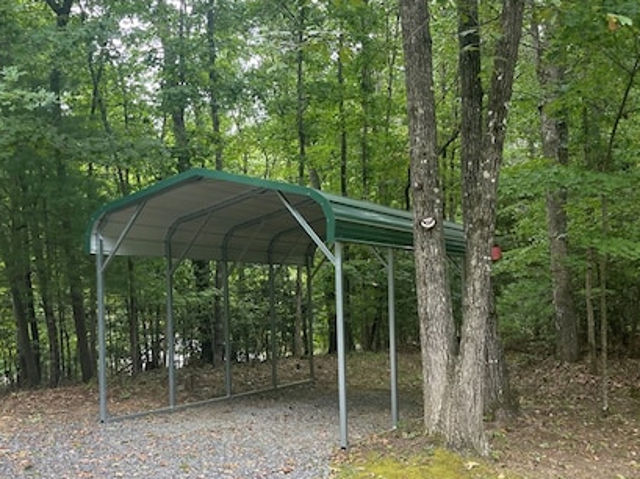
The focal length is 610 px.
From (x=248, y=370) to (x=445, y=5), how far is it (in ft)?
28.0

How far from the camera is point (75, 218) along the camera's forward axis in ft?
32.9

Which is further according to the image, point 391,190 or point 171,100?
point 391,190

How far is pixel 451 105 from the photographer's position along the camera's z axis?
13.7 metres

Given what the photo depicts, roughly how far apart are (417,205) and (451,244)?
2.65 metres

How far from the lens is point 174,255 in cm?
868

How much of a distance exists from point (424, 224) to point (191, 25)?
7876 mm

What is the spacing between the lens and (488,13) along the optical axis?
7.83 m

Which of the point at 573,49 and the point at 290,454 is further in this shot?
the point at 573,49

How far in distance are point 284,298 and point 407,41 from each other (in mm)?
9438

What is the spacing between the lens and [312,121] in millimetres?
12989

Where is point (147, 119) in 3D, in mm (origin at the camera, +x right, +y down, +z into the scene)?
(-3516, -2426, 12297)

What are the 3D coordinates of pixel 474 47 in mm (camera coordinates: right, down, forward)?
(1346, -1676, 5680)

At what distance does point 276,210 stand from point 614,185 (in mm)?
4102

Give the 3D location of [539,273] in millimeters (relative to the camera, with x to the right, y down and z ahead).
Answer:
(4087, 663, 11884)

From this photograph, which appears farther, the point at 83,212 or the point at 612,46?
the point at 83,212

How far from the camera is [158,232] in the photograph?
822 centimetres

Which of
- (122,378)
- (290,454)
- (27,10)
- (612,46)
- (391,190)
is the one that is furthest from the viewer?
(391,190)

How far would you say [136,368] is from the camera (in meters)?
12.5

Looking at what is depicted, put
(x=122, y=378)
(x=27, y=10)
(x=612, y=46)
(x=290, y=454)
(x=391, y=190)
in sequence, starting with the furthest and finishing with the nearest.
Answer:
(x=391, y=190), (x=122, y=378), (x=27, y=10), (x=612, y=46), (x=290, y=454)

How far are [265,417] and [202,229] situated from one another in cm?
280

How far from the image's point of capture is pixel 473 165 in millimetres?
5795

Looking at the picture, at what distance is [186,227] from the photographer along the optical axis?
853cm
